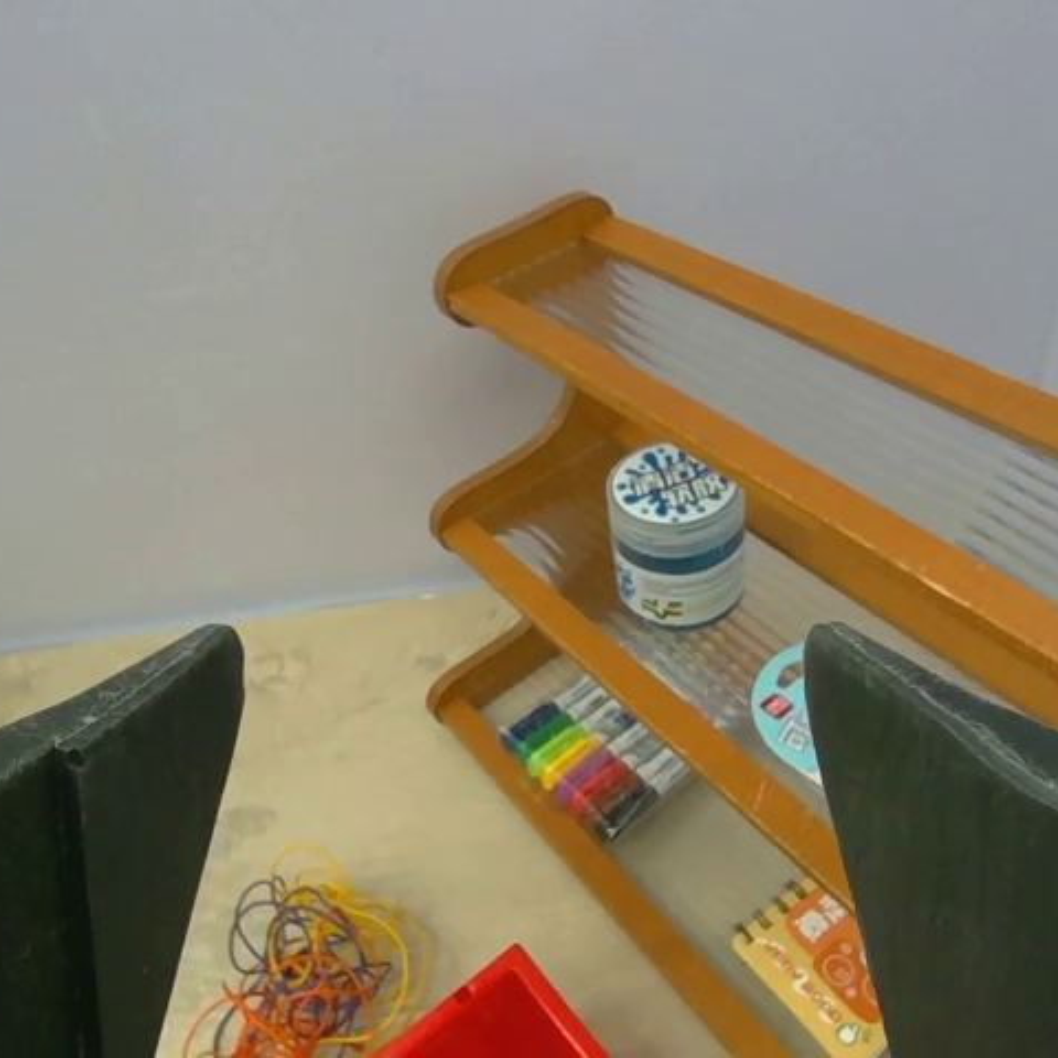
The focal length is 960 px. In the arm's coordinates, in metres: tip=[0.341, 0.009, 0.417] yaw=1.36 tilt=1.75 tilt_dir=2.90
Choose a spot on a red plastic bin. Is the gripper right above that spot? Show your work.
Red plastic bin: at (503, 1019)
Where the gripper would land: below the image
Offset right in the image ≈ -0.079 m
Offset up in the image ≈ 0.091 m
Image right, in the arm's axes = (cos(yaw), sin(yaw)) = (cos(1.36), sin(1.36)) = (0.209, 0.978)
Image up, in the arm's axes = (-sin(yaw), cos(yaw)) = (-0.978, 0.209)
Move = offset right · image right + offset up · image up = -0.079 · (0.209, 0.978) + 0.091 · (-0.978, 0.209) = (-0.106, -0.058) m
Goal = tip + move = (0.341, 0.009) + (-0.106, -0.058) = (0.235, -0.049) m
Distance to move = √((-0.106)² + (-0.058)²) = 0.121 m
Lined up (within 0.02 m)? 0.121 ≥ 0.02, so no
